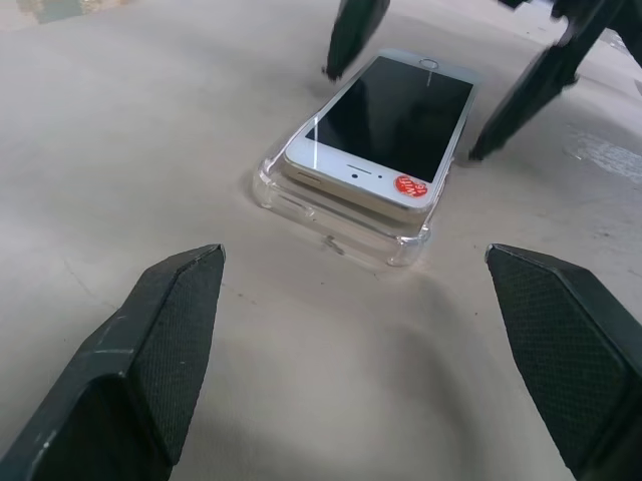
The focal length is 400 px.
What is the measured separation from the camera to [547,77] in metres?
0.15

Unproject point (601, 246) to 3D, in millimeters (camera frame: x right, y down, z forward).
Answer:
(111, 2, 154)

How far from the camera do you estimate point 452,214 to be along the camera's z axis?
15.1 cm

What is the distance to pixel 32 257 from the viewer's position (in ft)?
0.34

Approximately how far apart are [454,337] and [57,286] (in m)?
0.11

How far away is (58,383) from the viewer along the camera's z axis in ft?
0.17

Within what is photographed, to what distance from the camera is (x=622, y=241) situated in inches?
6.27

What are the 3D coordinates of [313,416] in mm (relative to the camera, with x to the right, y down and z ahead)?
(-2, 40, 89)

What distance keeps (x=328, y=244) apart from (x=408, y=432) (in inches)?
2.38

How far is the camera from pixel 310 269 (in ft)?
0.39

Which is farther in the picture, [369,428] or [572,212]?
[572,212]

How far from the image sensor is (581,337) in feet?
0.21

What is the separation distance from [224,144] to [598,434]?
139 mm

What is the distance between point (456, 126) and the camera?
167 mm

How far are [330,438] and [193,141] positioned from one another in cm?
11.5

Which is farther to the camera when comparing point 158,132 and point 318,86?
point 318,86

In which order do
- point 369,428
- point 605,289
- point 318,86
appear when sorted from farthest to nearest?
1. point 318,86
2. point 369,428
3. point 605,289
